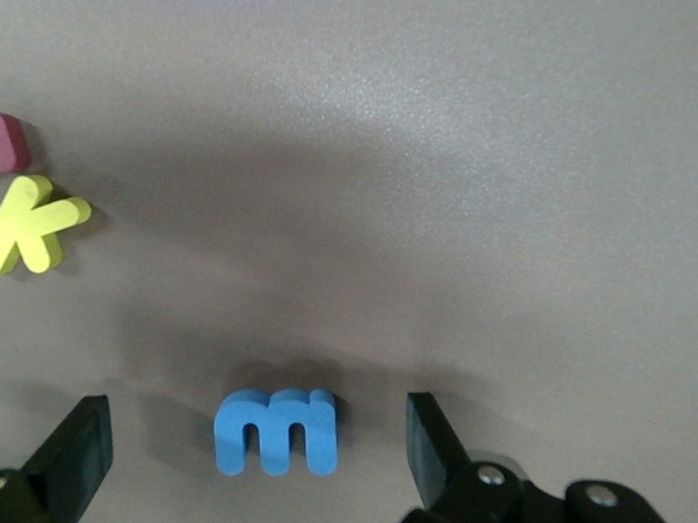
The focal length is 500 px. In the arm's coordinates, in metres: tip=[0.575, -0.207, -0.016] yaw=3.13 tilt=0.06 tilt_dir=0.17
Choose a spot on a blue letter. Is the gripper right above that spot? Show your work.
Blue letter: pixel (282, 410)
Going straight down, the gripper lands at: (259, 401)
Error right in the picture: about 0.009 m
Error up in the picture: about 0.007 m
Picture right, in the arm's axes = (cos(yaw), sin(yaw)) = (cos(3.13), sin(3.13)) = (-1.000, 0.012)
Picture up, in the arm's axes = (-sin(yaw), cos(yaw)) = (-0.012, -1.000)
Move = error right * picture right + error up * picture up = 0.009 * (-1.000, 0.012) + 0.007 * (-0.012, -1.000) = (-0.009, -0.007) m
Target = tip + move = (0.575, -0.207) + (-0.009, -0.007) = (0.566, -0.214) m
Length of the move = sqrt((-0.009)^2 + (-0.007)^2) = 0.011 m
Lined up (within 0.02 m)? 0.011 < 0.02, so yes
